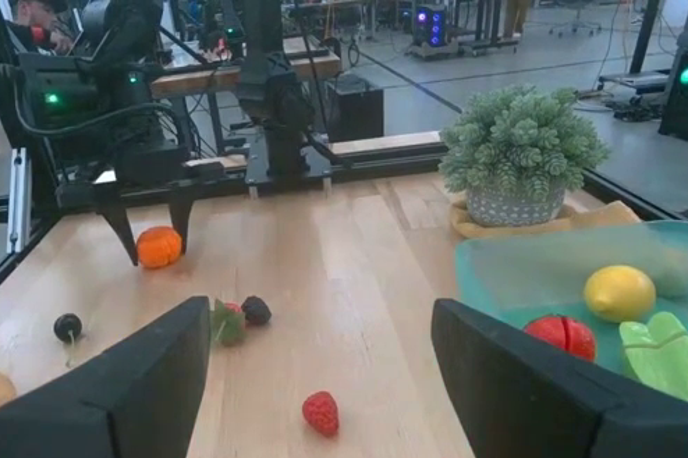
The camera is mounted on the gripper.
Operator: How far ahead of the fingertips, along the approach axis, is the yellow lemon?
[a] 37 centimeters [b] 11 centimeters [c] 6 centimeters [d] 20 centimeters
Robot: d
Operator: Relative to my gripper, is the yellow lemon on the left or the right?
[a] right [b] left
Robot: a
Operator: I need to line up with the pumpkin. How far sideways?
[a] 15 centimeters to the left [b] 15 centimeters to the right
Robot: a
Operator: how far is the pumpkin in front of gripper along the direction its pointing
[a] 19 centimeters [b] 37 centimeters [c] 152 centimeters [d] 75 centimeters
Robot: b
